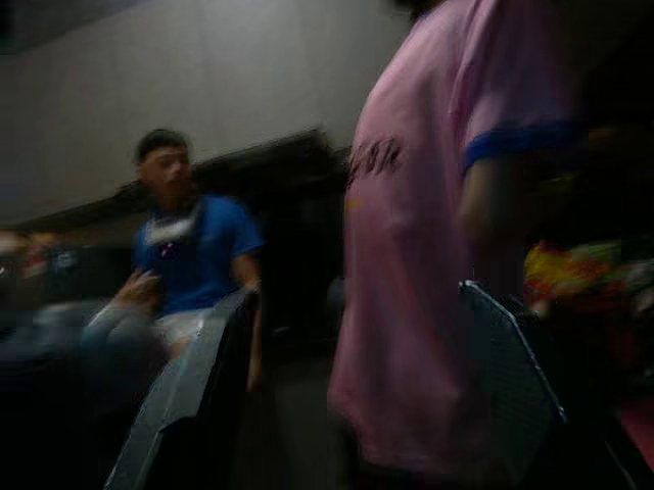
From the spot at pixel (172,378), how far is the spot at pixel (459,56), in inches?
19.0in
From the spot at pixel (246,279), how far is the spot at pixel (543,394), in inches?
50.0in
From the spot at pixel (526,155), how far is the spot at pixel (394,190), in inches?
6.5in
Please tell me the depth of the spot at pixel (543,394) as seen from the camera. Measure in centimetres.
7.3cm
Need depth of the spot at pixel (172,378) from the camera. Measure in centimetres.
7.5cm
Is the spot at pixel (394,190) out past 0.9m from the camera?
No
